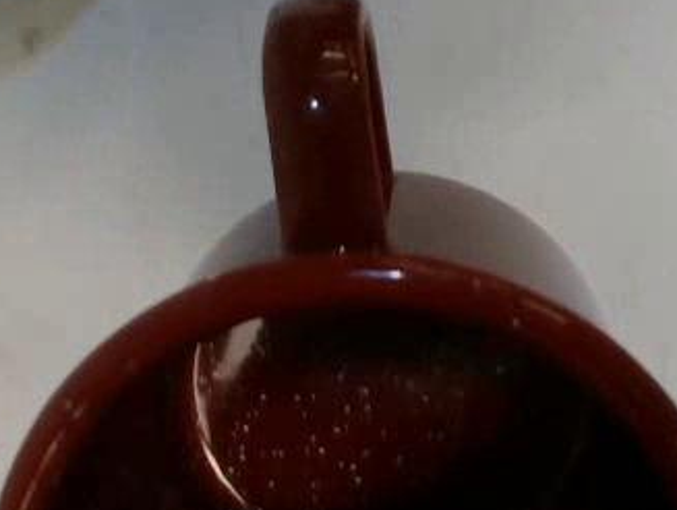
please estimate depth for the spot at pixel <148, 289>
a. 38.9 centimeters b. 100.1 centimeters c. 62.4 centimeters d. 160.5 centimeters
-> a
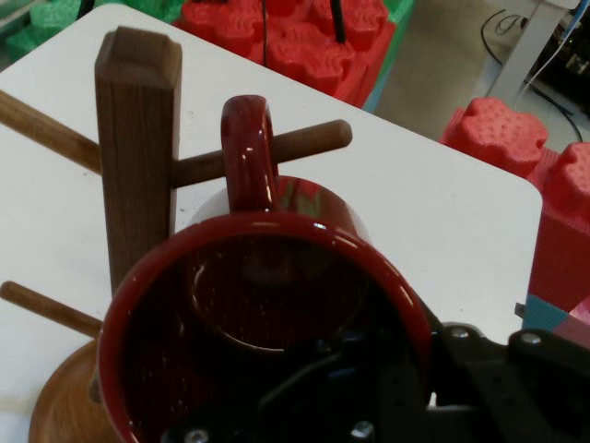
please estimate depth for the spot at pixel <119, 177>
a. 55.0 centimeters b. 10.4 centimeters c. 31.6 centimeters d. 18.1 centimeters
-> d
